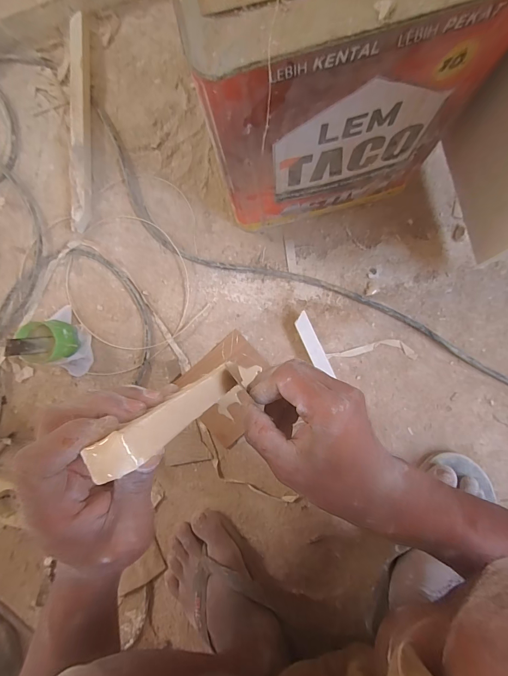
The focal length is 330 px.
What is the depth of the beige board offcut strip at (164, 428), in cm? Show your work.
Edge pixels: (88, 472), (236, 382)
Real span ≈ 11.8 cm
Apparent span = √((236 - 88)² + (472 - 382)²) = 173 px
Depth = focal length × real span / apparent span = 330 × 11.8 / 173 = 22.5 cm
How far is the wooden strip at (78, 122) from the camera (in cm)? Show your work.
Edge pixels: (78, 11), (81, 234)
Real span ≈ 31.7 cm
Apparent span = √((81 - 78)² + (234 - 11)²) = 223 px
Depth = focal length × real span / apparent span = 330 × 31.7 / 223 = 46.9 cm
